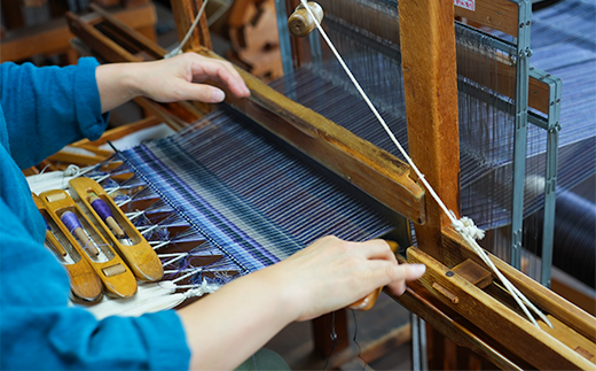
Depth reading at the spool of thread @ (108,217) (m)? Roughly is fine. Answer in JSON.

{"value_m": 1.2}

